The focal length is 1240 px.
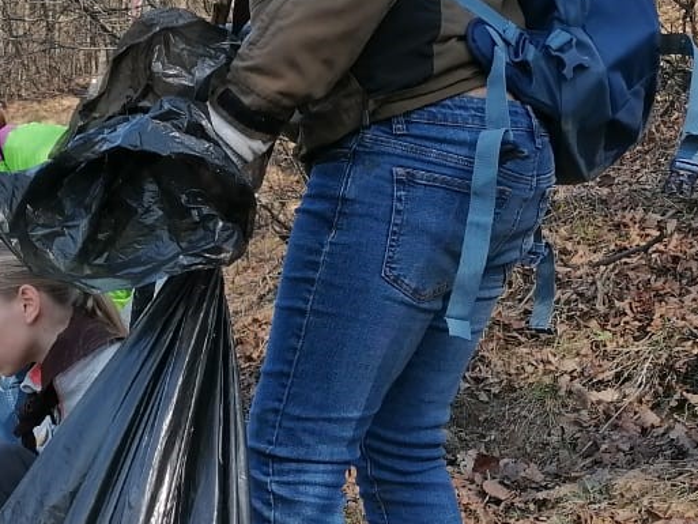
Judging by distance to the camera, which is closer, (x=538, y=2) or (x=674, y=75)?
(x=538, y=2)

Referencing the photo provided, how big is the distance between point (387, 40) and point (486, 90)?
17cm

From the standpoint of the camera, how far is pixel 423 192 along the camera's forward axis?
1.87 metres

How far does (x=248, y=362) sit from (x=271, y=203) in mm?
1767

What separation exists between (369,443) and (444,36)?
0.69 m

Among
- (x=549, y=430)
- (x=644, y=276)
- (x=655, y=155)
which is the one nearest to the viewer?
(x=549, y=430)

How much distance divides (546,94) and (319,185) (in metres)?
0.36

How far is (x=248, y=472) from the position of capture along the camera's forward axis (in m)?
1.93

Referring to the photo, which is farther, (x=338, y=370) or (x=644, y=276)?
(x=644, y=276)

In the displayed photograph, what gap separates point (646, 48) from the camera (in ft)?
6.61

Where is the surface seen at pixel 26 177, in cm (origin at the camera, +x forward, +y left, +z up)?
(192, 51, 13)

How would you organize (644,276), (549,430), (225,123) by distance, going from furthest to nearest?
(644,276), (549,430), (225,123)

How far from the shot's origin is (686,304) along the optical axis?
16.2ft

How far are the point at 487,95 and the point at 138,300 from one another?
778mm

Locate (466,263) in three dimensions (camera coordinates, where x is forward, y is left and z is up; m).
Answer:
(1.88, -0.17, 0.00)

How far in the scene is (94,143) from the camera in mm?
1860

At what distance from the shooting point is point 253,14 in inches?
74.7

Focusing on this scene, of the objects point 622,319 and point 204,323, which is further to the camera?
point 622,319

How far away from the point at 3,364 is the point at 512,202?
117 centimetres

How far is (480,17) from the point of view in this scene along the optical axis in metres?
1.90

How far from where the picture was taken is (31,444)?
262 cm

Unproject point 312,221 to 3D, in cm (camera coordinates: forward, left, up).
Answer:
(192, 6, 6)

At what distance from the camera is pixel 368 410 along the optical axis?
1.94m
